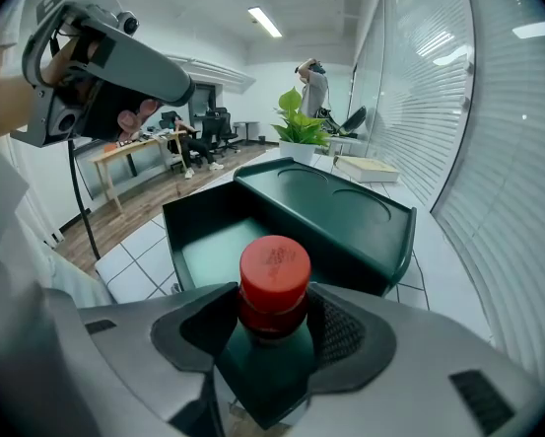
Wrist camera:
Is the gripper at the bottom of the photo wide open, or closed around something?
It is closed around an object with a red cap.

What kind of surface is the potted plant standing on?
A white tiled surface

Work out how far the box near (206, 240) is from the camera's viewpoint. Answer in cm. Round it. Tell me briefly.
It's about 20 centimetres away.

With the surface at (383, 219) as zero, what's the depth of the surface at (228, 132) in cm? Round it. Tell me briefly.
It's 340 centimetres deeper.

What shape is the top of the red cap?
Round

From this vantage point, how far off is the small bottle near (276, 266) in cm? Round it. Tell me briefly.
Estimated at 6 centimetres.

